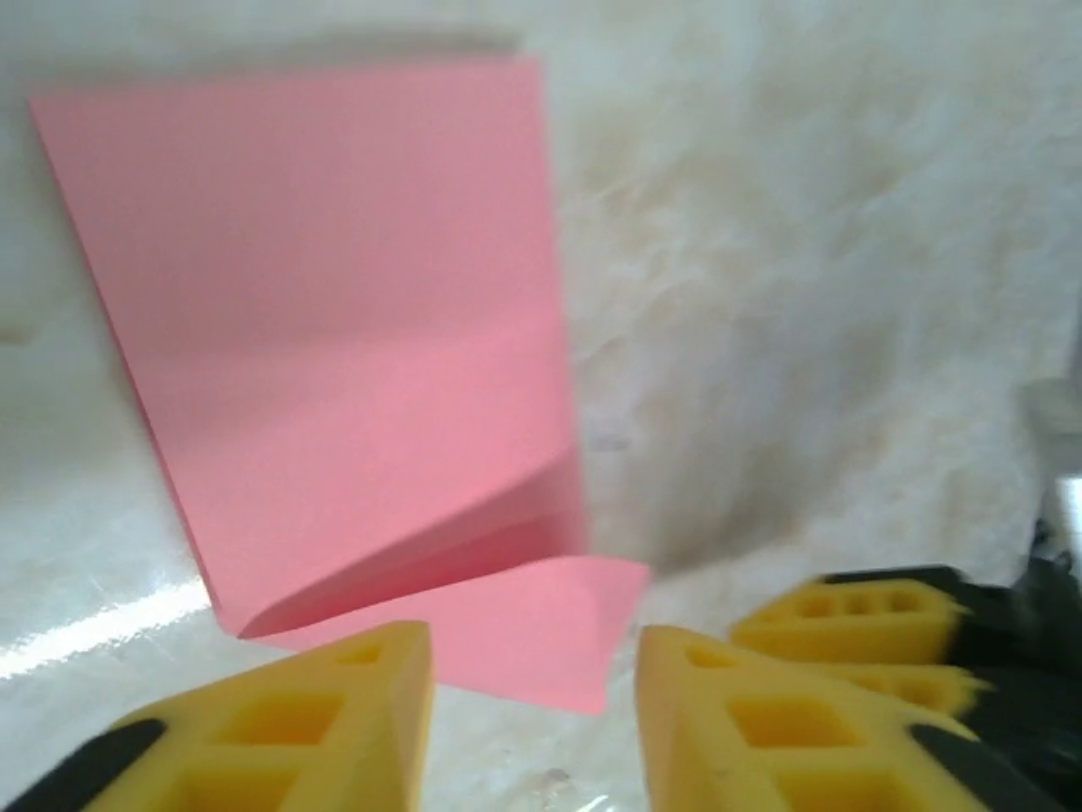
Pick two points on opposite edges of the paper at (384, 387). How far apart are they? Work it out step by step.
Actual span ≈ 9.7 cm
Edge pixels: (151, 436), (567, 350)
Span in the image = √((567 − 151)² + (436 − 350)²) = 425 px
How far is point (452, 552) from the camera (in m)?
0.167
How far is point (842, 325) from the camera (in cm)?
25.7
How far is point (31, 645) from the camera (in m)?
0.115
